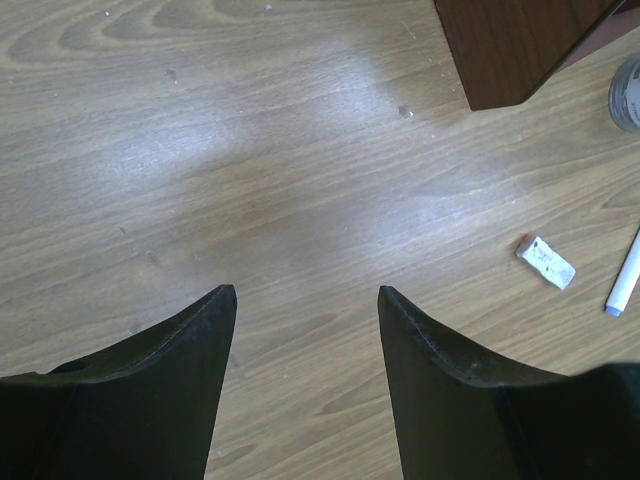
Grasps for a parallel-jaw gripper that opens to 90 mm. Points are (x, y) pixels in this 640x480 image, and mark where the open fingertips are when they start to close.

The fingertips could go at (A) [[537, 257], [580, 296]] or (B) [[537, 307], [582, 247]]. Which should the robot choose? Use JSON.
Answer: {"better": "B", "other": "finger_hits_object"}

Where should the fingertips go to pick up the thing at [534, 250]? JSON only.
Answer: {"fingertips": [[527, 283], [556, 240]]}

